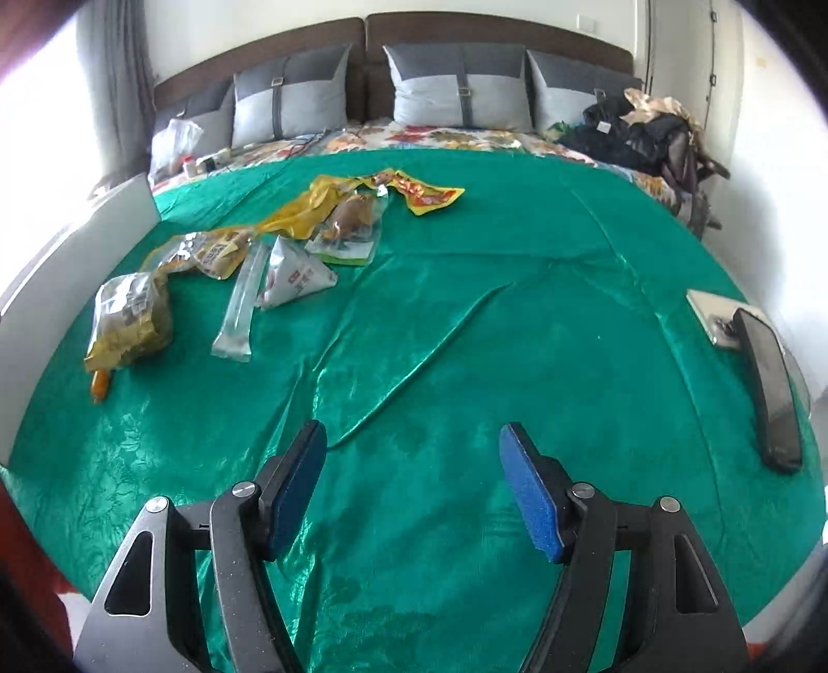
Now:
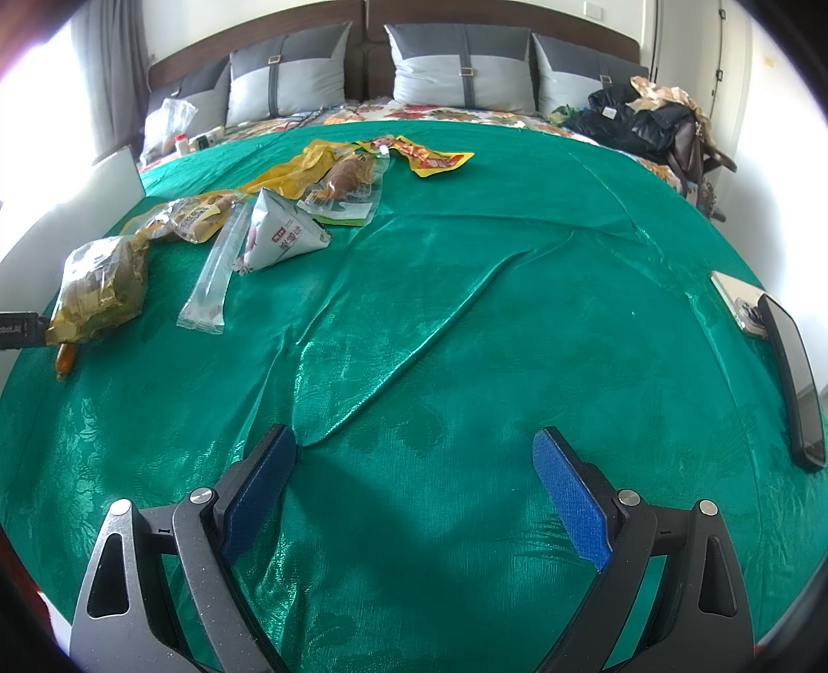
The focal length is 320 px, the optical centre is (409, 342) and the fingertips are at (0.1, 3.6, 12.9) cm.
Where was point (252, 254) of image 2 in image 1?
[271, 293]
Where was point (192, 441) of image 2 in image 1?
[229, 448]
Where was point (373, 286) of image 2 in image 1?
[375, 321]
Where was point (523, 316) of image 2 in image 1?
[499, 344]
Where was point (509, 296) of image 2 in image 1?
[488, 327]
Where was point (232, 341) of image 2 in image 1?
[258, 368]
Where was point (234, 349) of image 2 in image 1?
[260, 374]
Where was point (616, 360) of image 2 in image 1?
[579, 378]
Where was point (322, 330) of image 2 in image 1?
[333, 358]
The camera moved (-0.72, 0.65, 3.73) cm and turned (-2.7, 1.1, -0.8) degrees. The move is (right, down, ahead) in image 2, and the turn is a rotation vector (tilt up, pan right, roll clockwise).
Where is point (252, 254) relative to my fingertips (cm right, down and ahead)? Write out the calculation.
In image 1: (271, 293)
Lens distortion: too large to triangulate
Estimated depth ≈ 17.5 cm
Right of the camera ≈ -9.7 cm
Down from the camera ≈ -5.4 cm
Offset = (right, down, depth) - fingertips = (-9.7, -5.4, 17.5) - (0.1, 3.6, 12.9) = (-9.8, -9.0, 4.6) cm
Between the fingers? no
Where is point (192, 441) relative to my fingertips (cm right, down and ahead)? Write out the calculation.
In image 1: (229, 448)
Lens distortion: too large to triangulate
Estimated depth ≈ 11.3 cm
Right of the camera ≈ -9.6 cm
Down from the camera ≈ 4.4 cm
Offset = (right, down, depth) - fingertips = (-9.6, 4.4, 11.3) - (0.1, 3.6, 12.9) = (-9.7, 0.8, -1.6) cm
Between the fingers? no
